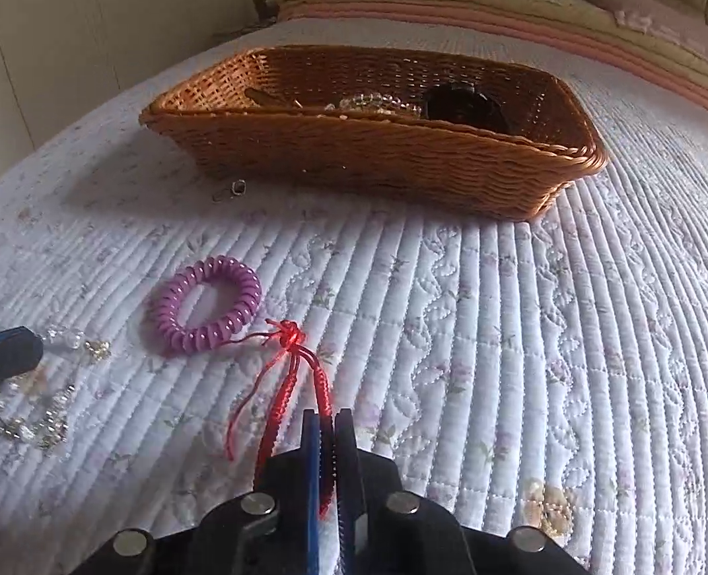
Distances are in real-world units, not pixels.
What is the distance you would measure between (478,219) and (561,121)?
9.8 centimetres

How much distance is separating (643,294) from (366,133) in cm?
17.6

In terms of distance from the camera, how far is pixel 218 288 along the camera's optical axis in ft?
0.634

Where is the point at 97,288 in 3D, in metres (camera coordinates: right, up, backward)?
(-0.143, 0.003, -0.196)

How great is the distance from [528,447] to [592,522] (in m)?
0.040

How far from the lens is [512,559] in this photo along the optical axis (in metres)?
0.059

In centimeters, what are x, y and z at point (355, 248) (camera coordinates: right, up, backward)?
(0.1, 2.0, -21.2)

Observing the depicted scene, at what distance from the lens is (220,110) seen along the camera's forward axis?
20.8 cm

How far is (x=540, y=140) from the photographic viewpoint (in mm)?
267

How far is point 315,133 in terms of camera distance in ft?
0.663

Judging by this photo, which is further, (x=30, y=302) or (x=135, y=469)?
(x=30, y=302)

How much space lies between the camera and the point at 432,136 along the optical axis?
0.180 m

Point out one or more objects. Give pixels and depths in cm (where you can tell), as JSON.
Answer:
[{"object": "small metal ring", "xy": [233, 189]}, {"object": "purple spiral bracelet", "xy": [205, 315]}, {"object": "clear bead bracelet", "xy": [374, 103]}, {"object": "clear crystal bead chain", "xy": [32, 419]}, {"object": "red braided cord bracelet", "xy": [292, 373]}, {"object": "brown wicker basket", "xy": [381, 155], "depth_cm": 21.4}]

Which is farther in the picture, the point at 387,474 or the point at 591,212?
the point at 591,212

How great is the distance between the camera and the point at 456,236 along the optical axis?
22.4 cm

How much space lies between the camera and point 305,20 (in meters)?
0.946

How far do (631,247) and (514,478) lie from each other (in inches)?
7.26

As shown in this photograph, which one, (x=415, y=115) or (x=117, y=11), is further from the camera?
(x=117, y=11)
